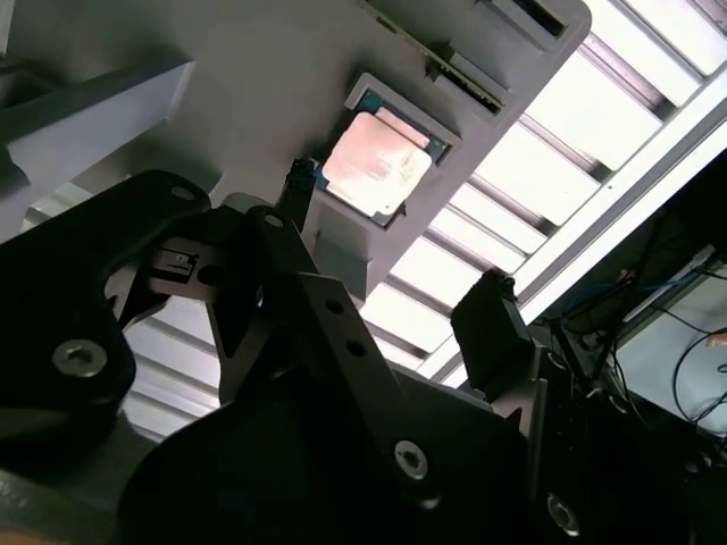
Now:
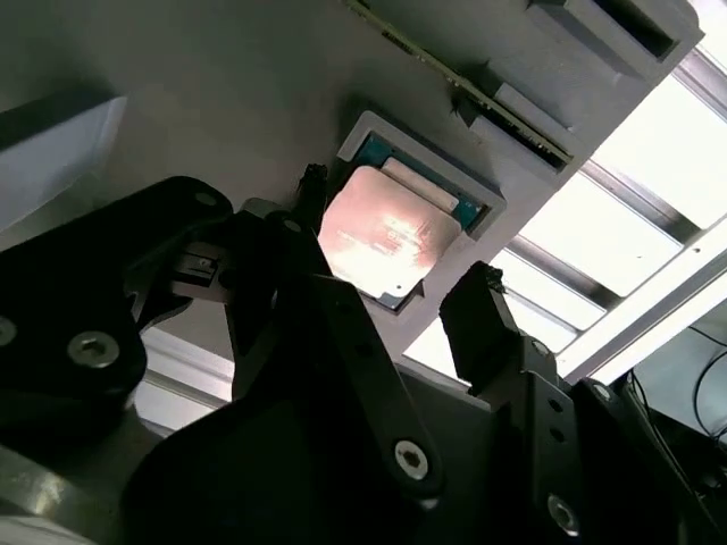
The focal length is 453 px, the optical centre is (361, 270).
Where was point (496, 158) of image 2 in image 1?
[455, 108]
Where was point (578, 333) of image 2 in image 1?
[527, 256]
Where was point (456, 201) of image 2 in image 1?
[427, 140]
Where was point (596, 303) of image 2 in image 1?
[540, 232]
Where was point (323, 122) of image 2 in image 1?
[334, 82]
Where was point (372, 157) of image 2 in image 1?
[368, 106]
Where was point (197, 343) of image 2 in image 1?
hidden
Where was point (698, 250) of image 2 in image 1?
[610, 187]
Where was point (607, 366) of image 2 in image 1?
[550, 285]
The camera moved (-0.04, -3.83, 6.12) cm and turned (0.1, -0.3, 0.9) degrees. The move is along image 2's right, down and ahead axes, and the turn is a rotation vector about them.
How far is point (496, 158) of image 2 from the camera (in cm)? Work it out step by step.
Same point in image 1: (455, 108)
Lens distortion: small
With the camera's turn undone = (455, 108) rotated by (-0.1, 0.3, -0.9) degrees = (455, 107)
Parallax in y = 107 - 158 = -51 px
Pixels from centre = 107 - 270 = -163 px
Depth = (focal length * move down - pixels from centre * move ahead) / parallax = (453 * (-3.83) - (-163) * 6.12) / (-51) = (-1734.99 - (-997.56)) / (-51) = -737.43 / (-51) = 14.5 cm
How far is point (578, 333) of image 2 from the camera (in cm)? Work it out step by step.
Same point in image 1: (527, 256)
Lens distortion: small
With the camera's turn undone = (527, 256) rotated by (-0.1, 0.3, -0.9) degrees = (529, 254)
Parallax in y = 254 - 333 = -79 px
Pixels from centre = 254 - 270 = -16 px
Depth = (focal length * move down - pixels from centre * move ahead) / parallax = (453 * (-3.83) - (-16) * 6.12) / (-79) = (-1734.99 - (-97.92)) / (-79) = -1637.07 / (-79) = 20.7 cm
